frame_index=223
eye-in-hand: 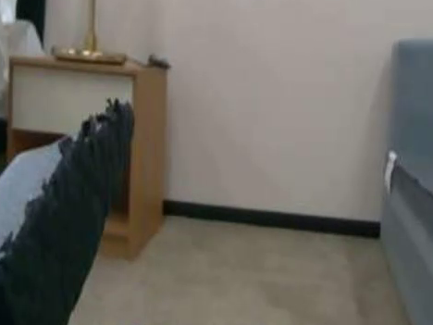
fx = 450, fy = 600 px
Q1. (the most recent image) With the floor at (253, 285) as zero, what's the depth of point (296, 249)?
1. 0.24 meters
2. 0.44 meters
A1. 1

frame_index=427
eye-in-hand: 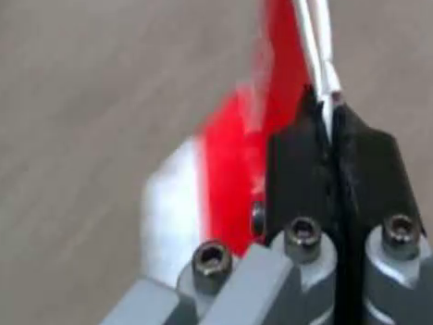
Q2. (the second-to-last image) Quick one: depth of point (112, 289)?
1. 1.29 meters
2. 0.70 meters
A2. 1

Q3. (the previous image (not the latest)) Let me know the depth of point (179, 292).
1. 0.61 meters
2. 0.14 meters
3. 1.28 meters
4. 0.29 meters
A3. 3

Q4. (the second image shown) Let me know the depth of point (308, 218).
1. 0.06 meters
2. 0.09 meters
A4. 2

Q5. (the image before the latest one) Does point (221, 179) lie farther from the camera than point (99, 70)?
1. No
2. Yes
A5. 2

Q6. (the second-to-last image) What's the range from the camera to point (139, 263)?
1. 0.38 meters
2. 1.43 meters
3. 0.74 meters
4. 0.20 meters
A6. 2

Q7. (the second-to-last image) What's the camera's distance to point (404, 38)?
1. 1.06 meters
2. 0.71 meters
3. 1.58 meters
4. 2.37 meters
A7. 3

